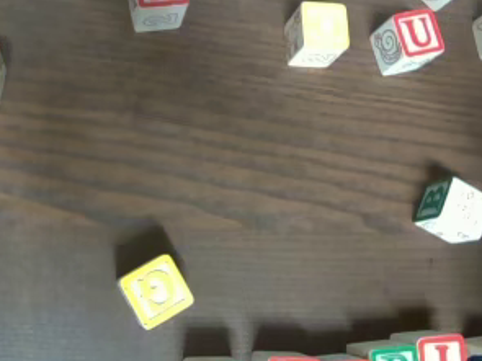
How wide is the yellow-sided cube at pixel (154, 288) where the fingers would close on it, in cm? Answer in JSON.

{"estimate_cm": 3.0}

